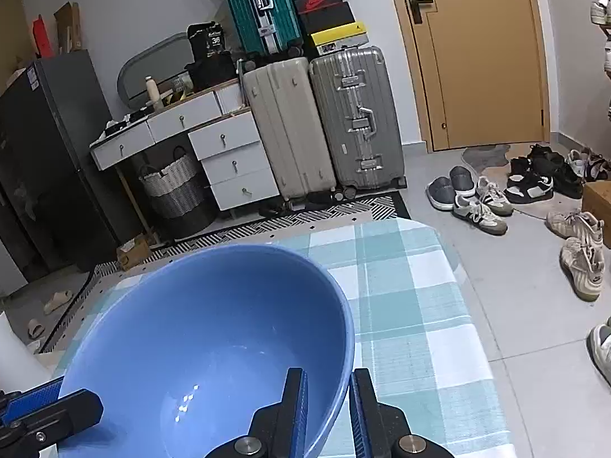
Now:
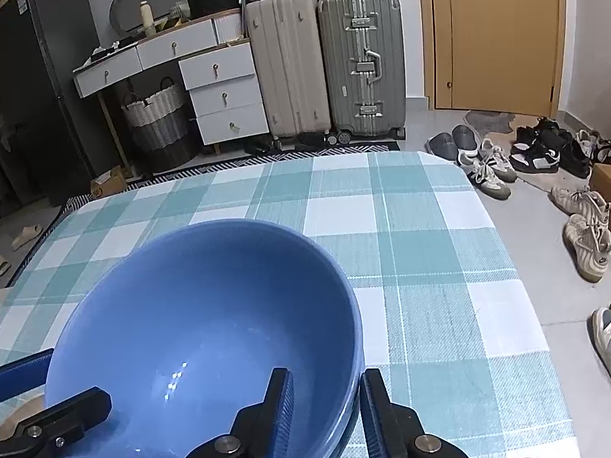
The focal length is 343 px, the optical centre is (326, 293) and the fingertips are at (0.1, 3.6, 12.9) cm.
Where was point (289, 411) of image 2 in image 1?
[305, 412]
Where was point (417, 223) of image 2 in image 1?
[390, 287]
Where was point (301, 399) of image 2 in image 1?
[312, 405]
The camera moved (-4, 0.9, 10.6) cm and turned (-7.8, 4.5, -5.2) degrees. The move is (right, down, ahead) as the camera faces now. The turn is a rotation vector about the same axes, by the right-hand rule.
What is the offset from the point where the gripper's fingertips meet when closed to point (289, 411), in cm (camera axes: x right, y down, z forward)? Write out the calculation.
In image 1: (305, 412)
Lens distortion: too large to triangulate
Depth ≈ 11.6 cm
Right of the camera ≈ -1.3 cm
Down from the camera ≈ 4.2 cm
Offset = (right, down, depth) - fingertips = (-1.3, 4.2, 11.6) - (0.1, 3.6, 12.9) = (-1.4, 0.6, -1.3) cm
Between the fingers? yes
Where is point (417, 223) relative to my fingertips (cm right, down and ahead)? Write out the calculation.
In image 1: (390, 287)
Lens distortion: small
Corrected for the turn = (390, 287) rotated by (7.8, -4.5, 5.2) degrees = (365, 245)
Disparity in x = 365 - 417 = -52 px
Pixels from centre = 365 - 326 = 39 px
Depth = (focal length * move right - pixels from centre * move ahead) / disparity = (343 * (-4) - 39 * 10.6) / (-52) = (-1372 - 413.4) / (-52) = -1785.4 / (-52) = 34.3 cm
Right of the camera ≈ 9.4 cm
Down from the camera ≈ -7.2 cm
Offset = (right, down, depth) - fingertips = (9.4, -7.2, 34.3) - (0.1, 3.6, 12.9) = (9.3, -10.8, 21.4) cm
Between the fingers? no
